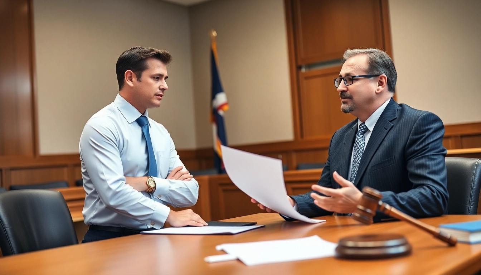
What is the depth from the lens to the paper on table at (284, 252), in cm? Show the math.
Opposite edges: (228, 254), (336, 244)
Physical size parallel to the image plane ≈ 27.7 cm
Apparent size = √((336 − 228)² + (254 − 244)²) = 108 px
Focal length ≈ 460 px
Distance from the camera = focal length × physical size / apparent size = 460 × 27.7 / 108 = 118.0 cm
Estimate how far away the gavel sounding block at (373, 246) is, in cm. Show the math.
Opposite edges: (335, 248), (411, 246)
Physical size parallel to the image plane ≈ 16.8 cm
Apparent size = √((411 − 335)² + (248 − 246)²) = 76 px
Distance from the camera = focal length × physical size / apparent size = 460 × 16.8 / 76 = 101.7 cm
